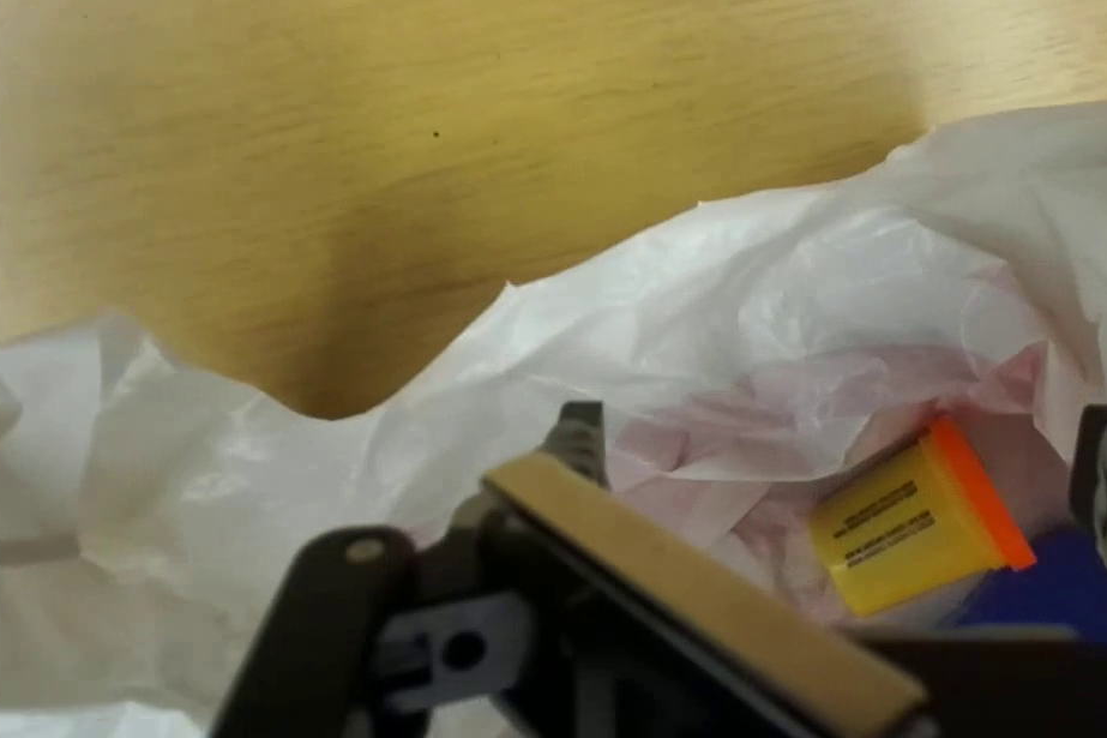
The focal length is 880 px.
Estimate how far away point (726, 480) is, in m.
0.264
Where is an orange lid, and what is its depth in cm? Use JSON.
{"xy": [980, 492], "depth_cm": 24.5}
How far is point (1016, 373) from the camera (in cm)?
25.5
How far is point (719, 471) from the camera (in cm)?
26.0
